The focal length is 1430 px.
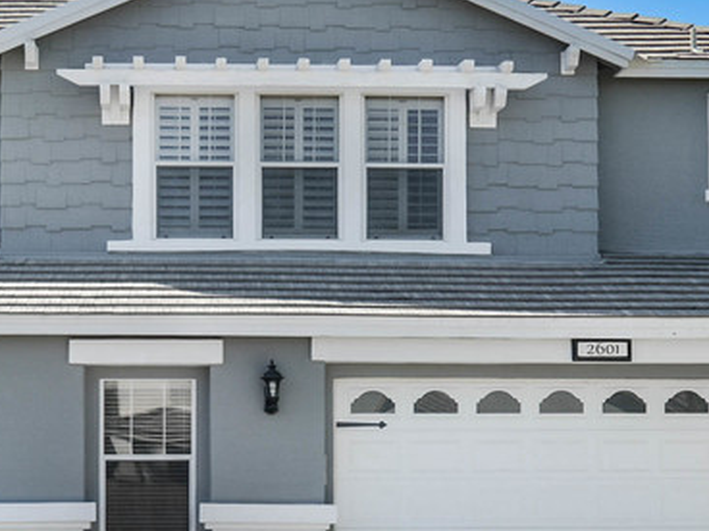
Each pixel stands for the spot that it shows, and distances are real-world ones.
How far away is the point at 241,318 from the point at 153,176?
2.17 m

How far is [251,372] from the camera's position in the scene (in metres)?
13.3

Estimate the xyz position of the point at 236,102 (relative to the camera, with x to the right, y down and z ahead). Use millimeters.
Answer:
(-1205, -1634, 14626)

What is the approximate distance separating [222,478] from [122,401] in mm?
1239

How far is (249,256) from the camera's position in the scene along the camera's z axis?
569 inches

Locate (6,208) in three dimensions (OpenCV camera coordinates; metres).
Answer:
(-3.52, -0.58, 14.41)

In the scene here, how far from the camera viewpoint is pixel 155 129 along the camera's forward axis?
14555 mm

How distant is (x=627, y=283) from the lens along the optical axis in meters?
14.5

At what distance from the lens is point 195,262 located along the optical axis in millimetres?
14274

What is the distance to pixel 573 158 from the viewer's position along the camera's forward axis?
15.2m

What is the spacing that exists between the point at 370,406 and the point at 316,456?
0.79m

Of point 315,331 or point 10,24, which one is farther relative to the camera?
point 10,24

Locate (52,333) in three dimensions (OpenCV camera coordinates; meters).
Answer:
(-2.77, 0.62, 13.03)

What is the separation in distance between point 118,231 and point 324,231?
82.4 inches

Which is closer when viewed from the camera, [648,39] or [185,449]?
[185,449]

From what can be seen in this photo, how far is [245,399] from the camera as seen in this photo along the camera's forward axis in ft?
43.5

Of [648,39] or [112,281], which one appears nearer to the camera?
[112,281]

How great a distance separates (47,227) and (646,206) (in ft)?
21.1

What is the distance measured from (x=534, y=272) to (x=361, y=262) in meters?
1.75

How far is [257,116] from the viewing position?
1460 cm

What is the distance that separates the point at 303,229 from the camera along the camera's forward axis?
14.7 m
